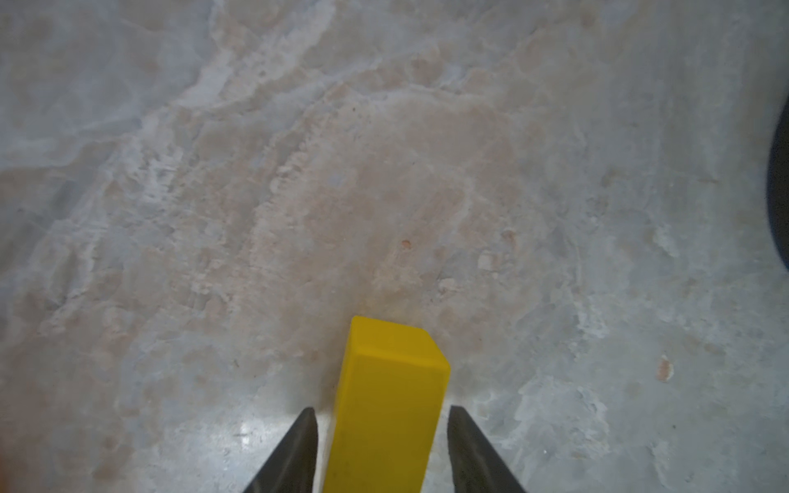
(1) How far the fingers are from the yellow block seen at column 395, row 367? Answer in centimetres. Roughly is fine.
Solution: Roughly 3 centimetres.
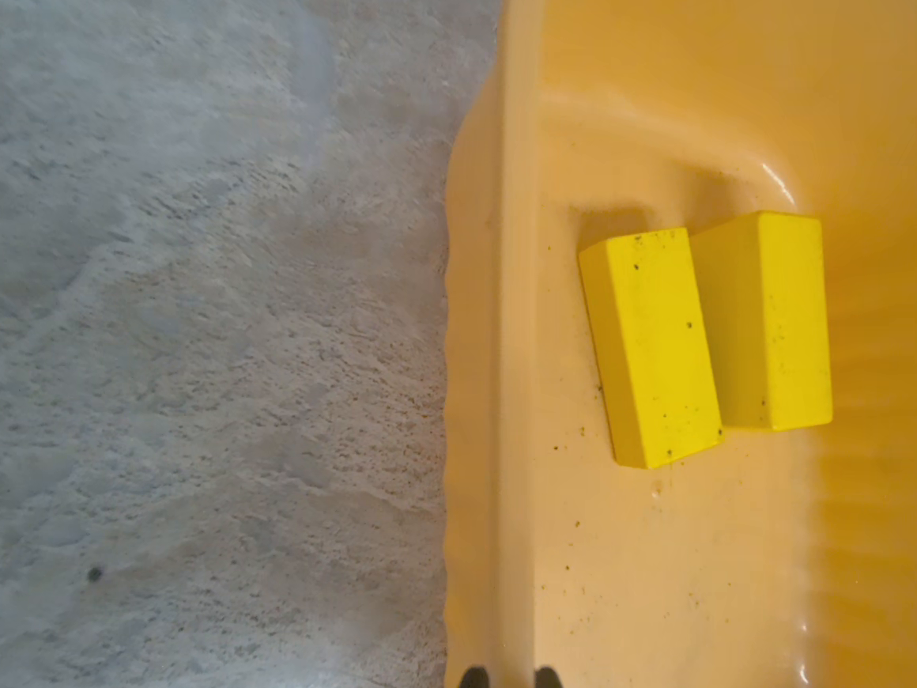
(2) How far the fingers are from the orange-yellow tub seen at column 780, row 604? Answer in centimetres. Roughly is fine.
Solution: Roughly 14 centimetres.
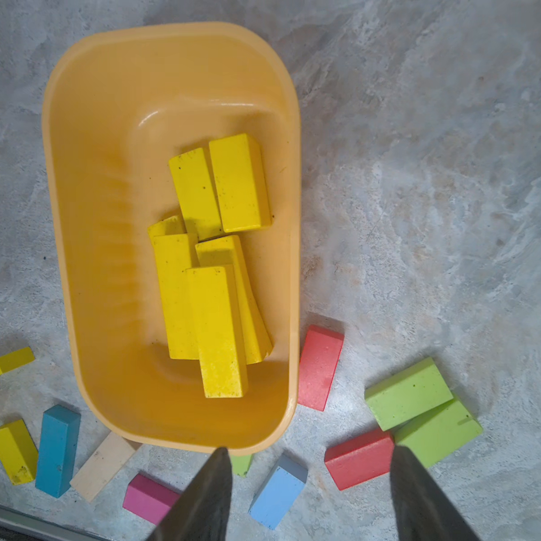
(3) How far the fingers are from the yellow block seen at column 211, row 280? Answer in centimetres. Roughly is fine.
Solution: Roughly 14 centimetres.
